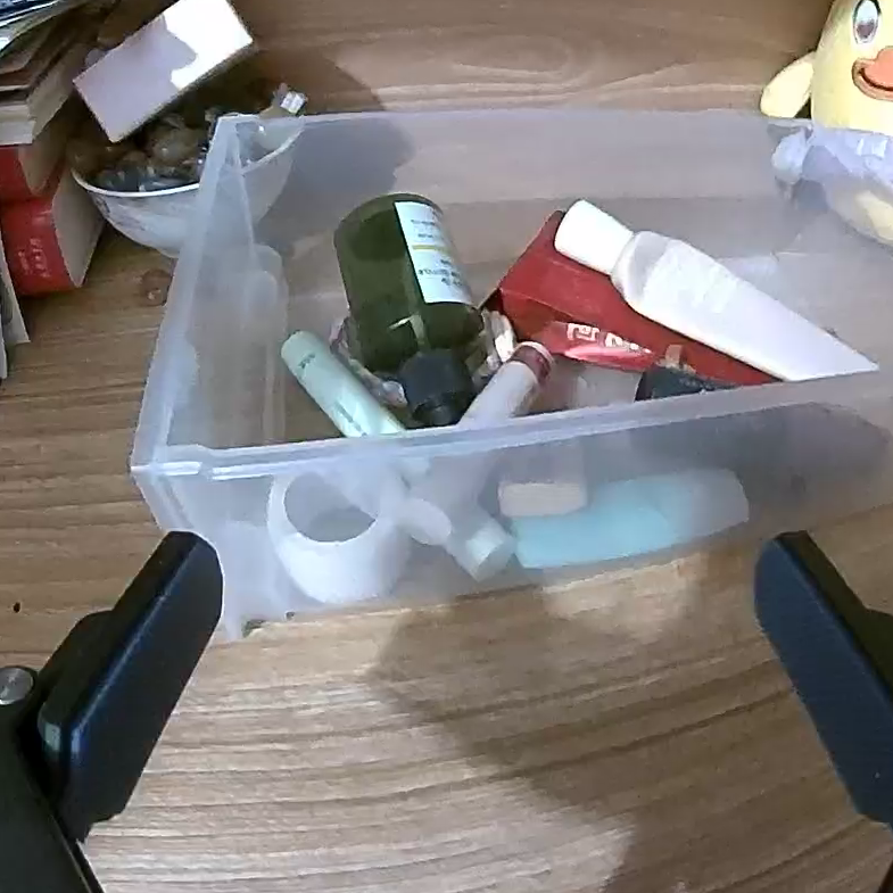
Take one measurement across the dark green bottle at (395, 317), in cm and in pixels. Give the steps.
True size: about 3.9 cm
Endpoints: (353, 334), (469, 289)
Size in pixels = sqrt((469 - 353)^2 + (334 - 289)^2) = 124 px
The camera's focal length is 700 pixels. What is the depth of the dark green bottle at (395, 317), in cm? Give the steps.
Distance = focal length * true size / size in pixels = 700 * 3.9 / 124 = 22.0 cm
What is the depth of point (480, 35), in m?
0.34
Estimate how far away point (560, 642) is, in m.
0.18
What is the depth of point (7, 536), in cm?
18.3
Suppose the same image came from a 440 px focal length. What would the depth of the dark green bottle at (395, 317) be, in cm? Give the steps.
Distance = focal length * true size / size in pixels = 440 * 3.9 / 124 = 13.8 cm
